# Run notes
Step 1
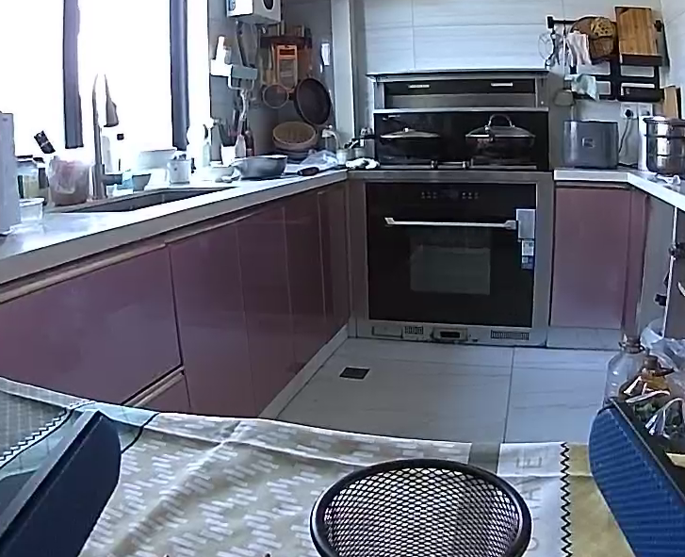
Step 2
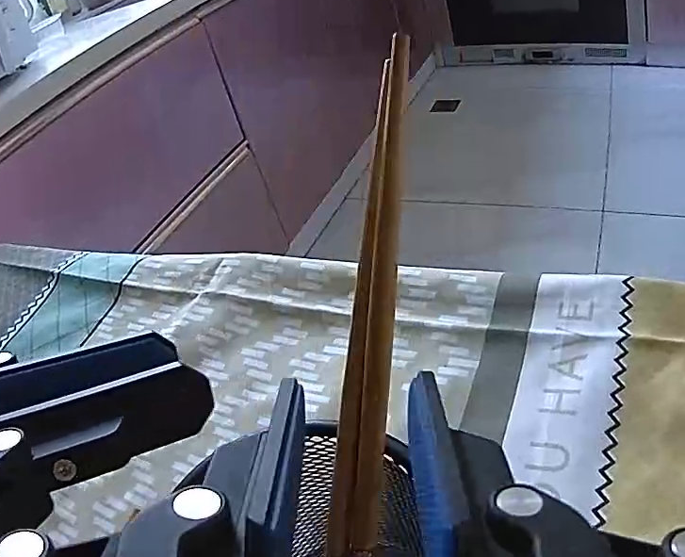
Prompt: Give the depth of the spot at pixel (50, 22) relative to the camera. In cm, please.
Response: ~105 cm

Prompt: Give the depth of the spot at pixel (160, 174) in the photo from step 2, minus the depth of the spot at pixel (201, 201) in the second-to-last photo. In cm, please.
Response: -41 cm

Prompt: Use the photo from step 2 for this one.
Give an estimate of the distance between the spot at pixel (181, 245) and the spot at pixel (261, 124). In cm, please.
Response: ~40 cm

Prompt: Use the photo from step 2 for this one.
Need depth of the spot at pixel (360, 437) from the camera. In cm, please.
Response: ~15 cm

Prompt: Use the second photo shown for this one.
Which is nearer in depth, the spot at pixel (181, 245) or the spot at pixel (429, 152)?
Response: the spot at pixel (181, 245)

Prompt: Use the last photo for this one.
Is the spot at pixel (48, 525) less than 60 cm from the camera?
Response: yes

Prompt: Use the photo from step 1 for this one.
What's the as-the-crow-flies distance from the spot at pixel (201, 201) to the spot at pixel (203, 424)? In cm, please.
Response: ~108 cm

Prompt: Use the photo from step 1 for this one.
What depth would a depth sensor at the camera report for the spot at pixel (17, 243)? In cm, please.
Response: ~95 cm

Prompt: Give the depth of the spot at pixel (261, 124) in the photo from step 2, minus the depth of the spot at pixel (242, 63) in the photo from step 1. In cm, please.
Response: -125 cm

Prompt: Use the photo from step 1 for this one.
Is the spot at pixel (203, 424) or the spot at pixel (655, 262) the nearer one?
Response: the spot at pixel (203, 424)

